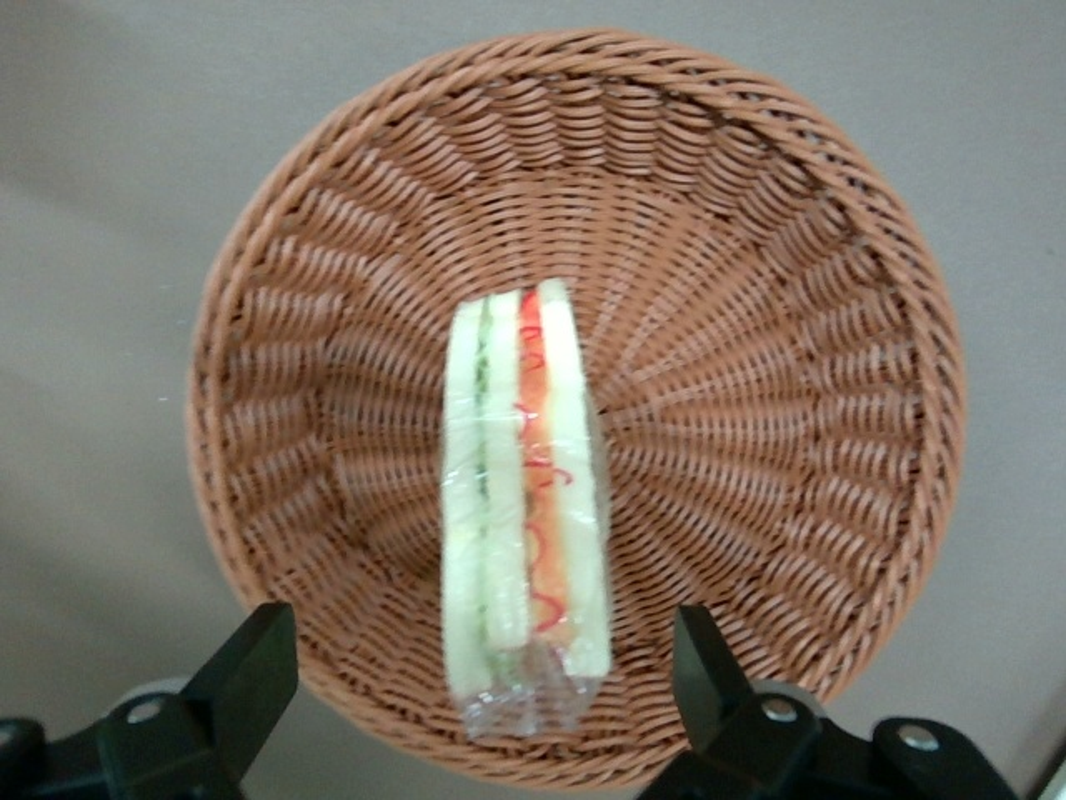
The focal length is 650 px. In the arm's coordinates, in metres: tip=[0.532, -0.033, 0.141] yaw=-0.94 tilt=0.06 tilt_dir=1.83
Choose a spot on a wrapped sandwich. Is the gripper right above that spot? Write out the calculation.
Wrapped sandwich: at (520, 502)
Spot straight below the gripper: (501, 573)
Error right in the image ≈ 0.005 m
Error up in the image ≈ 0.016 m
Image right, in the arm's axes = (cos(yaw), sin(yaw)) = (cos(-0.94), sin(-0.94)) = (0.590, -0.808)
Image up, in the arm's axes = (-sin(yaw), cos(yaw)) = (0.808, 0.590)
Move = error right × image right + error up × image up = 0.005 × (0.590, -0.808) + 0.016 × (0.808, 0.590) = (0.016, 0.005) m
New position = tip + move = (0.532, -0.033) + (0.016, 0.005) = (0.548, -0.028) m
Distance to move = √(0.016² + 0.005²) = 0.017 m
Lined up (within 0.02 m)? 0.017 < 0.02, so yes
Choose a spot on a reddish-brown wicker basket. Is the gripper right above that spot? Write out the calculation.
Reddish-brown wicker basket: at (783, 334)
Spot straight below the gripper: (501, 573)
Error right in the image ≈ 0.111 m
Error up in the image ≈ 0.065 m
Image right, in the arm's axes = (cos(yaw), sin(yaw)) = (cos(-0.94), sin(-0.94)) = (0.590, -0.808)
Image up, in the arm's axes = (-sin(yaw), cos(yaw)) = (0.808, 0.590)
Move = error right × image right + error up × image up = 0.111 × (0.590, -0.808) + 0.065 × (0.808, 0.590) = (0.118, -0.051) m
New position = tip + move = (0.532, -0.033) + (0.118, -0.051) = (0.650, -0.084) m
Distance to move = √(0.118² + (-0.051)²) = 0.129 m
Lined up (within 0.02 m)? 0.129 ≥ 0.02, so no
